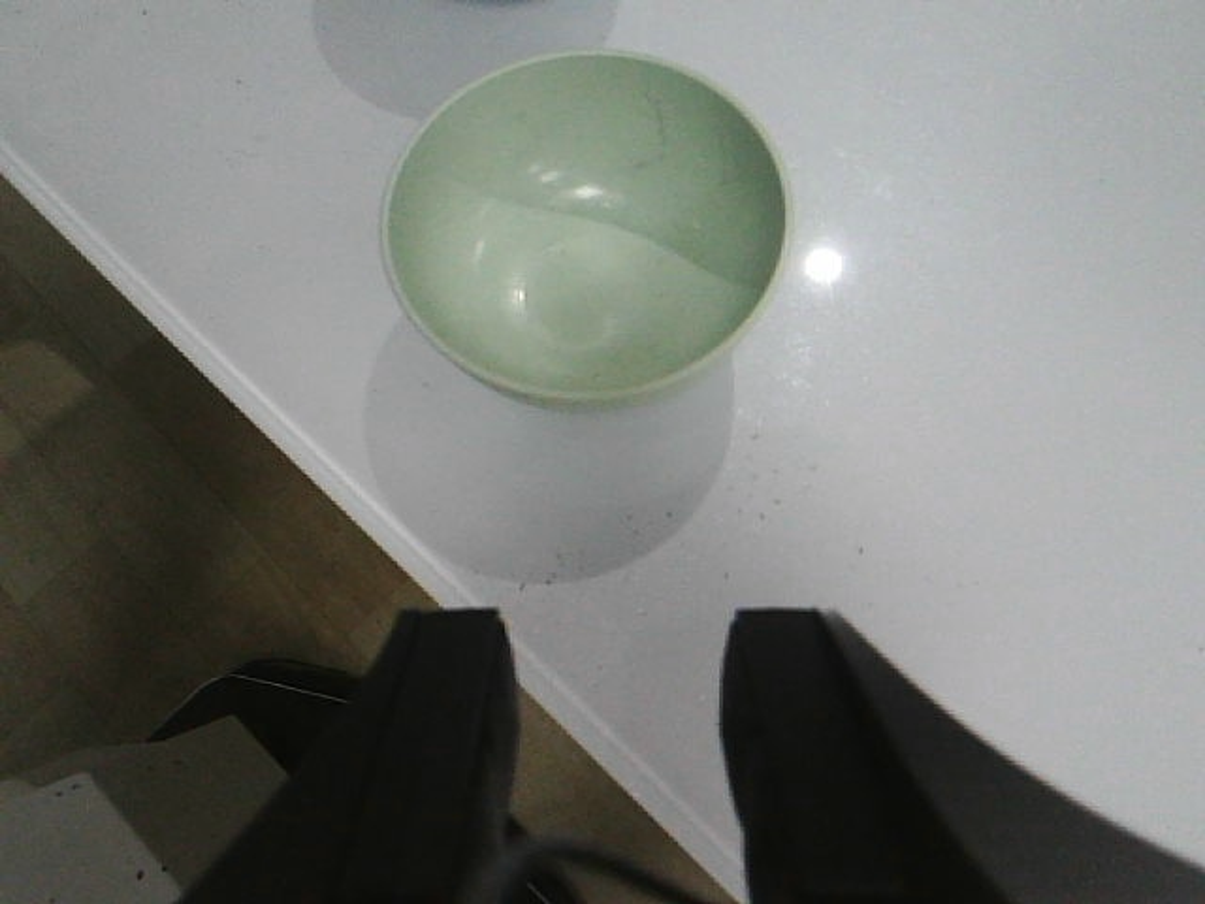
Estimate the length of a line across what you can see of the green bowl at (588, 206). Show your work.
Physical size: about 13.2 cm
Edges: (385, 226), (786, 226)
Size in pixels = 786 - 385 = 401 px
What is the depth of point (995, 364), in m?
0.35
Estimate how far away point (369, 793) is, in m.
0.08
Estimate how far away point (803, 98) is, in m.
0.40
